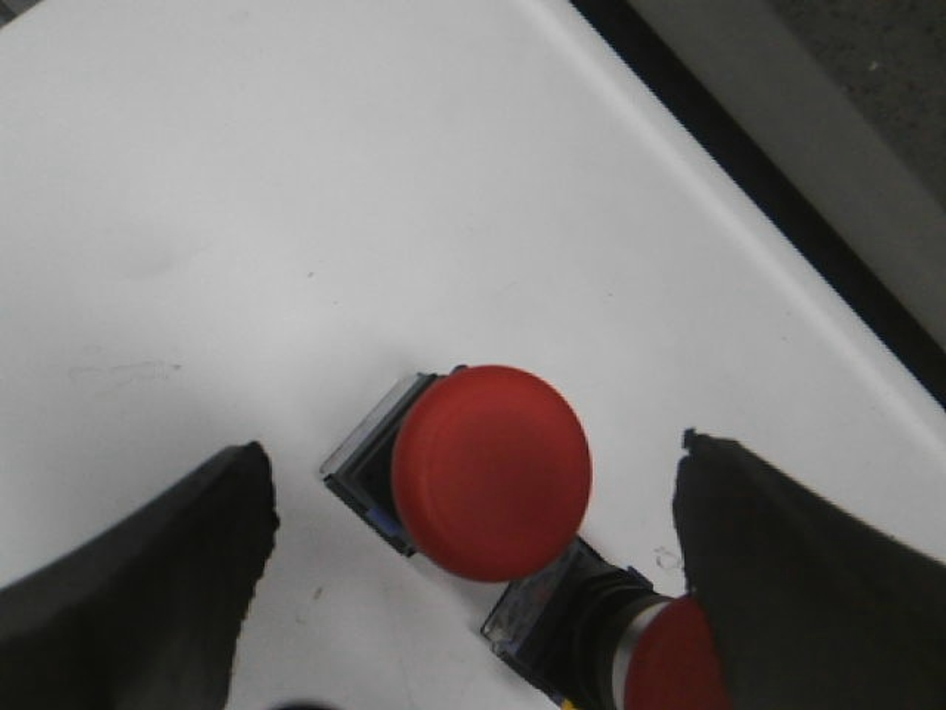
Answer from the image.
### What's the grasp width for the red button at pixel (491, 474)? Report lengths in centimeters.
3.8

